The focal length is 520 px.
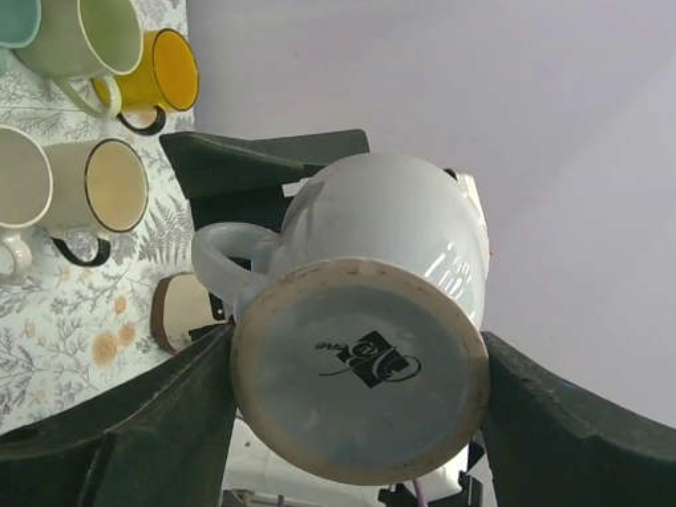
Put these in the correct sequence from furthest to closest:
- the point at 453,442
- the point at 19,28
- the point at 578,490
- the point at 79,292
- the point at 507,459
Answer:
the point at 79,292 > the point at 19,28 > the point at 453,442 > the point at 507,459 > the point at 578,490

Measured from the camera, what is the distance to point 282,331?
0.421 ft

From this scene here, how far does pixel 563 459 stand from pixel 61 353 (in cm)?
57.7

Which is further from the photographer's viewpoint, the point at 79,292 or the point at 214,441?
the point at 79,292

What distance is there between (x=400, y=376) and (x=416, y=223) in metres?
0.042

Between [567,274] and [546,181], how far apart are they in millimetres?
133

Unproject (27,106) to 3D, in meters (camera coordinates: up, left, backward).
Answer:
(0.140, 0.298, -0.515)

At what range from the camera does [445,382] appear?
5.03 inches

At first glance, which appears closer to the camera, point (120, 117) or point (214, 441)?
point (214, 441)

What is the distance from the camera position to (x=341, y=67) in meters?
0.758

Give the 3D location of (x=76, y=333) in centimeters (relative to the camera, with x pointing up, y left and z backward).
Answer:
(-8.7, 28.3, -57.0)

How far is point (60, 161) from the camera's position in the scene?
1.566ft

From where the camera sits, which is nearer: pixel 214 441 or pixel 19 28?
pixel 214 441

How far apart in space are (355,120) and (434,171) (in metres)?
0.618

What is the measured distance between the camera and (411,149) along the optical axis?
0.748 metres

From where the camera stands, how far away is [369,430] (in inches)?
5.31

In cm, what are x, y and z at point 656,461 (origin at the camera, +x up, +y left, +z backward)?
(-2.3, -3.5, -5.4)

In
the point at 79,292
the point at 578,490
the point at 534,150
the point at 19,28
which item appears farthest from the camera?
the point at 534,150

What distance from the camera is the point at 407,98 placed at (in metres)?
0.738

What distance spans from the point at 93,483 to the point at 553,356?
30.12 inches

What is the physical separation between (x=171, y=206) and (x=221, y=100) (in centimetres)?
19.3

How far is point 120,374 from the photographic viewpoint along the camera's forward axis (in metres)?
0.634

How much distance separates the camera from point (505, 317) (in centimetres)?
74.9
